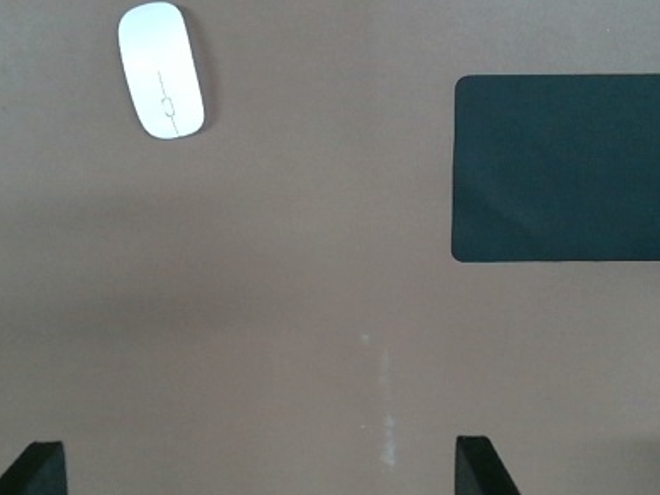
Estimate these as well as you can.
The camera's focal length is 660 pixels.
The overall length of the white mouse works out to 11 cm.
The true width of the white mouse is 6 cm.
